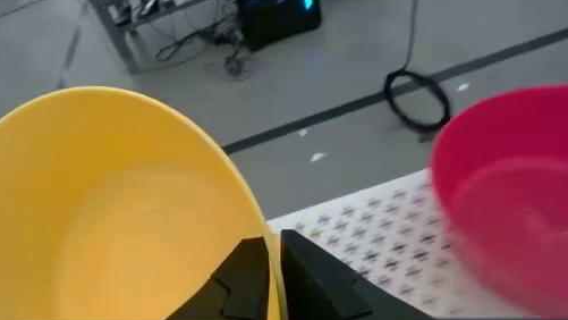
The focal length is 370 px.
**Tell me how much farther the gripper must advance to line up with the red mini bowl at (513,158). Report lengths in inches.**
4.1 in

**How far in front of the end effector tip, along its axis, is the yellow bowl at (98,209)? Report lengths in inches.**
1.3 in

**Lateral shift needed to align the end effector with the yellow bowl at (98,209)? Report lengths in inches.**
left: 2.5 in

